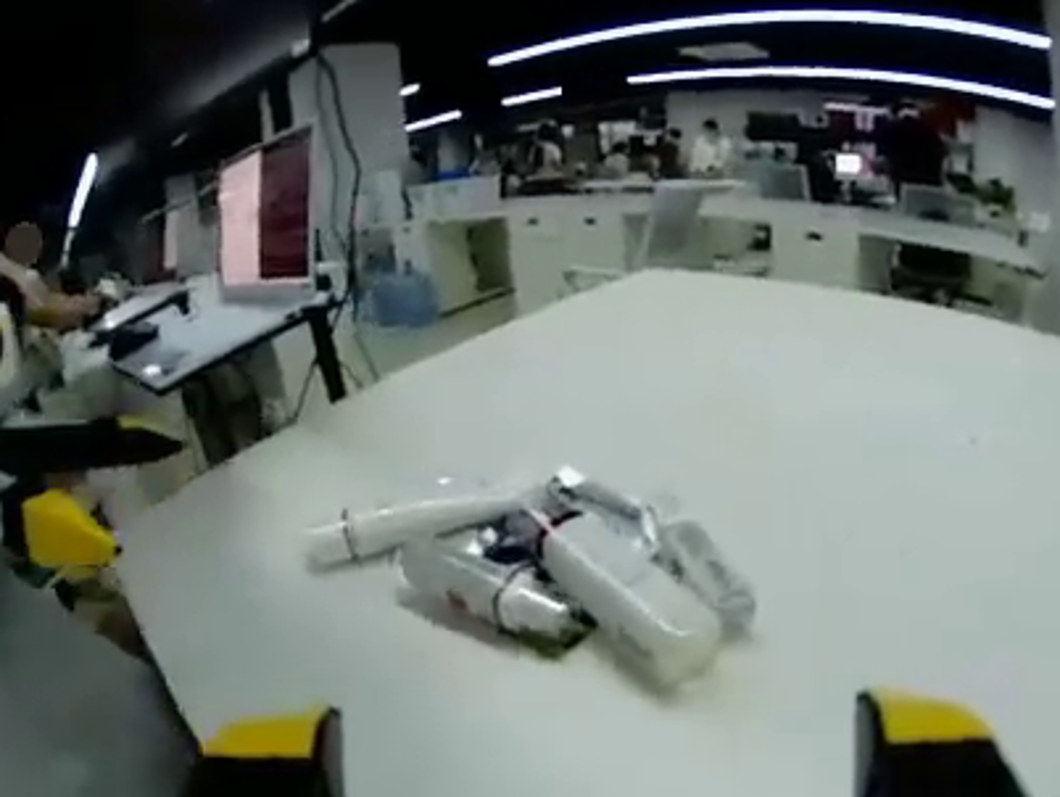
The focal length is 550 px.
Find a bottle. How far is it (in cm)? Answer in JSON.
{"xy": [642, 608], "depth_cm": 27.7}
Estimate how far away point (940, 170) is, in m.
3.055
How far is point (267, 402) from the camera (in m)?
1.954
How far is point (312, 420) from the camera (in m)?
0.620
